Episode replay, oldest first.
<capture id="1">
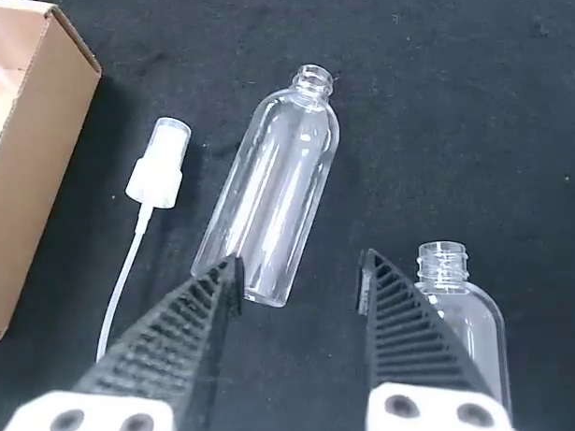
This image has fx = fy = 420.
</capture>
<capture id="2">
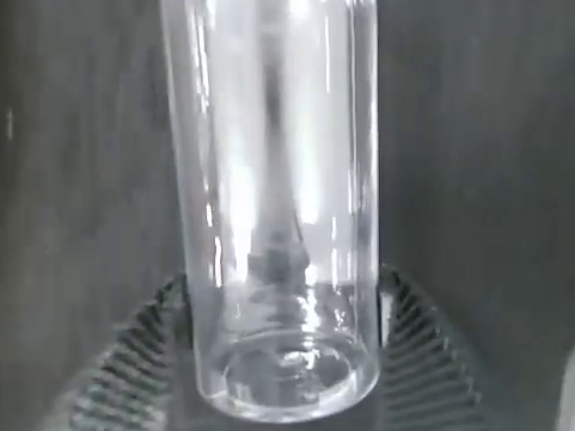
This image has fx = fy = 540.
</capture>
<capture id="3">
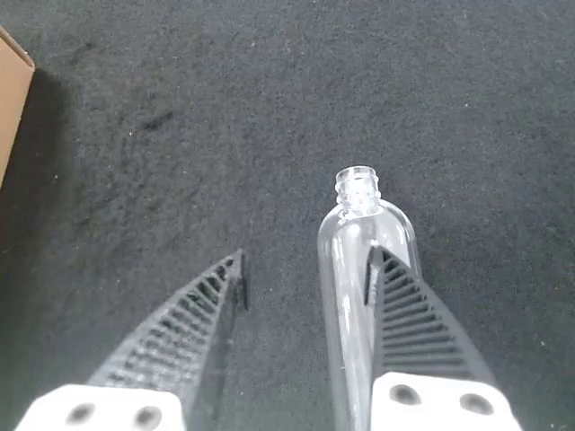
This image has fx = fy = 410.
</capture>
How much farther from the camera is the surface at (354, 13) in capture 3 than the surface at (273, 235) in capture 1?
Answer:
2.8 inches
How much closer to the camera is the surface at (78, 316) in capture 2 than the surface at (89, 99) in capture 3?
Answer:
3.7 inches
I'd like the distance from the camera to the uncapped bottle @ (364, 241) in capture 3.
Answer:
6.6 inches
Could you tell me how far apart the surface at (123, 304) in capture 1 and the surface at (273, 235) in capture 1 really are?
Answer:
3.2 inches
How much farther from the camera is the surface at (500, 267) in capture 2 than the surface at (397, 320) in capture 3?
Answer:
1.0 inches
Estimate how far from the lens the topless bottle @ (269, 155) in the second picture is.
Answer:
5.1 inches
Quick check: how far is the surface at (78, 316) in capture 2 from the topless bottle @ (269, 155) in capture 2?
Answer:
2.7 inches
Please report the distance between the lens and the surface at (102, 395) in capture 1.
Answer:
3.2 inches
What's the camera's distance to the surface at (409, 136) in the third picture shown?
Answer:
8.4 inches
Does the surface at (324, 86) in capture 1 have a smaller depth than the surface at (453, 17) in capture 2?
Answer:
No
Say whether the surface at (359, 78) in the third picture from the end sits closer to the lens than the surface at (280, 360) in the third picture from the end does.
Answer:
No
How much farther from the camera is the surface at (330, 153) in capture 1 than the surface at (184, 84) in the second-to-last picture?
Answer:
2.3 inches
